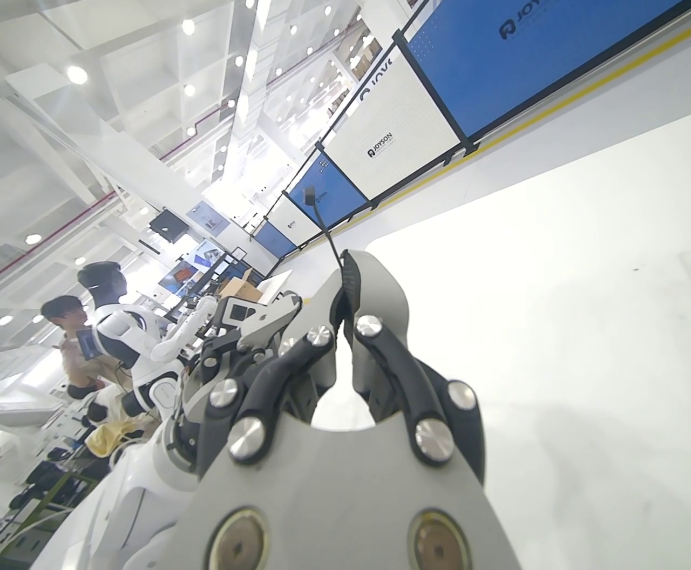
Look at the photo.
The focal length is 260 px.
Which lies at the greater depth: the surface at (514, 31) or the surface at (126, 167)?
the surface at (126, 167)
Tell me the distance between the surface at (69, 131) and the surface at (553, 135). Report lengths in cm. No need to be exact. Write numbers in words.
six hundred seven centimetres
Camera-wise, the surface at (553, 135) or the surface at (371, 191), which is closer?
the surface at (553, 135)
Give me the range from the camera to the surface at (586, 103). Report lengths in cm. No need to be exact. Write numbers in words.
one hundred forty-seven centimetres
